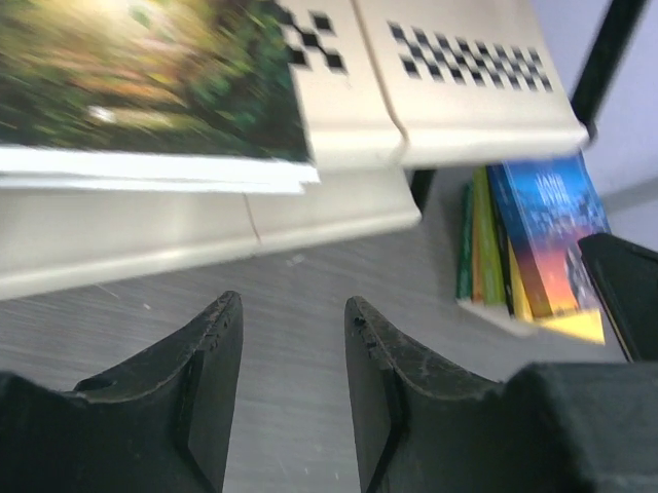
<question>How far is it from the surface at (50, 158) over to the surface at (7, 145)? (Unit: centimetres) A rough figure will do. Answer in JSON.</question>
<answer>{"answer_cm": 1}</answer>
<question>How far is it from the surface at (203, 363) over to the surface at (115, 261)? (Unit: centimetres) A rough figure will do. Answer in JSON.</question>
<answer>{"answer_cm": 29}</answer>
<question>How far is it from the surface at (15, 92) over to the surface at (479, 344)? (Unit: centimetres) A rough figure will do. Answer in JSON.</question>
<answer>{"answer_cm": 57}</answer>
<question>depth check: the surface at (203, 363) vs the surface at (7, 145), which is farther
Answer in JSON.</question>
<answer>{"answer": "surface at (7, 145)"}</answer>
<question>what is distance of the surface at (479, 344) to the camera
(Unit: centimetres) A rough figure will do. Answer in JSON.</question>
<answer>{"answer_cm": 59}</answer>
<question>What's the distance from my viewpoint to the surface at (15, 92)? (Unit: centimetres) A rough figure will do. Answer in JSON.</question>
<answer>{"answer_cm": 13}</answer>
